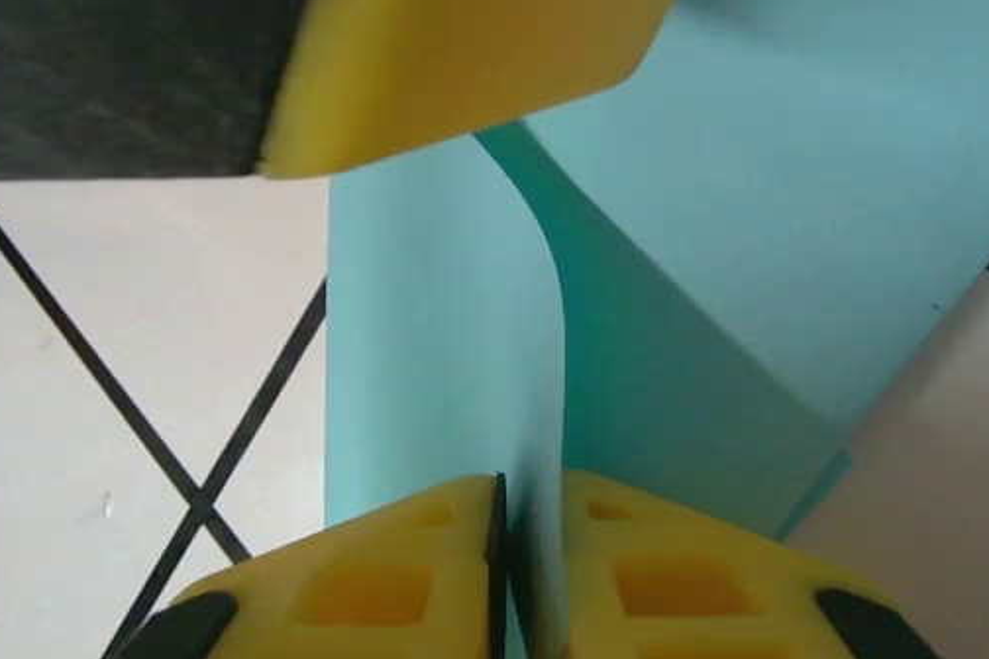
the sheet located at (438, 338) left/right of gripper: left
